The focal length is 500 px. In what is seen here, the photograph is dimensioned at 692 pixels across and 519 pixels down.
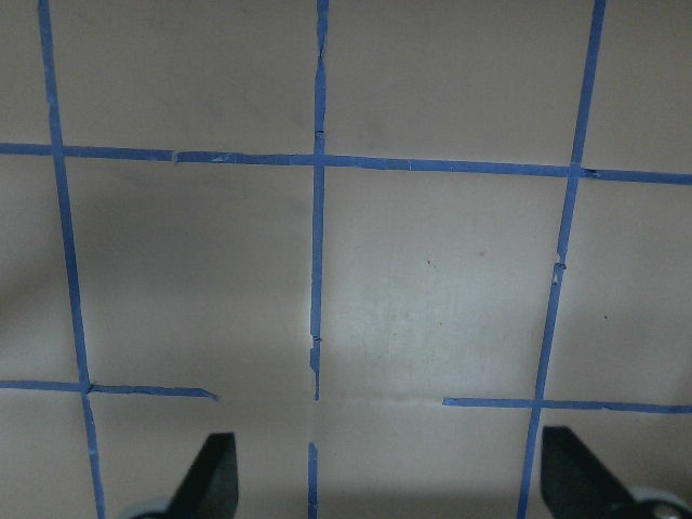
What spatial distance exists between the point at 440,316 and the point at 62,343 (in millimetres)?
386

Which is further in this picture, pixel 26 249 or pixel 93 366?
pixel 93 366

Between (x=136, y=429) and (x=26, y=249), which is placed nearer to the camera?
(x=26, y=249)

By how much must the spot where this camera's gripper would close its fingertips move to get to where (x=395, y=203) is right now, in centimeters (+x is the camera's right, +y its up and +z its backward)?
(3.0, 11.0, -31.5)

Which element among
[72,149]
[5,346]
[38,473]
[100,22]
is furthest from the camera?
[38,473]

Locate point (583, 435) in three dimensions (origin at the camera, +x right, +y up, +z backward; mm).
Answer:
(254, -196, -547)

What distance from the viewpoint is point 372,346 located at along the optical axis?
0.51 meters

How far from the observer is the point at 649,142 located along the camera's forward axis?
0.46m

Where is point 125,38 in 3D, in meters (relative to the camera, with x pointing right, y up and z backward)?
(-0.196, 0.189, -0.432)

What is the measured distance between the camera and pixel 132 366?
51.5cm

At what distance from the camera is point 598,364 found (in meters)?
0.52

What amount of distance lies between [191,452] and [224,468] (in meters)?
0.46

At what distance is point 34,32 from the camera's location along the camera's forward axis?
0.43 m

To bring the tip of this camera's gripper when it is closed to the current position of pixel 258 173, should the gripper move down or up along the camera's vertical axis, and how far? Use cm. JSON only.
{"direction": "up", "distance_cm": 13.7}

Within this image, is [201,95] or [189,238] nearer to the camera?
[201,95]

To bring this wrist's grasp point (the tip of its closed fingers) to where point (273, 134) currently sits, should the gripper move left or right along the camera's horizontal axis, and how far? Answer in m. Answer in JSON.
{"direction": "left", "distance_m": 0.083}

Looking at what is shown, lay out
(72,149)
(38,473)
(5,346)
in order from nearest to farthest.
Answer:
(72,149) → (5,346) → (38,473)

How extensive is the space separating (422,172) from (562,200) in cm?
13.8

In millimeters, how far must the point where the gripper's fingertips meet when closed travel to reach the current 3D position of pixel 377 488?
448

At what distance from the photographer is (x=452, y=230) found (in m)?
0.48

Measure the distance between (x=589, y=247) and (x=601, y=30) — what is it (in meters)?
0.20

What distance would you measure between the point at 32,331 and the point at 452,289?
0.42 meters

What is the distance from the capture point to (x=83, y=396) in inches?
20.62

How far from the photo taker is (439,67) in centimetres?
44.3

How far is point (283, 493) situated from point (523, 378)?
0.964 ft

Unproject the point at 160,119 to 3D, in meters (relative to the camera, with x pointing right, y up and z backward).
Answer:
(-0.173, 0.124, -0.451)

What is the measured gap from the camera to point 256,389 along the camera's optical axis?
20.67 inches
